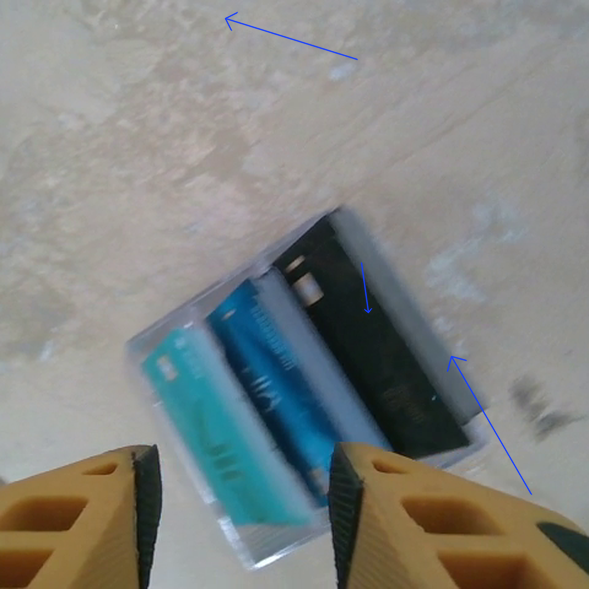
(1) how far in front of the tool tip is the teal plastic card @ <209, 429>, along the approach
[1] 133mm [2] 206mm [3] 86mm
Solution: [3]
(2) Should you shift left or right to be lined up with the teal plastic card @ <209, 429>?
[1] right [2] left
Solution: [2]
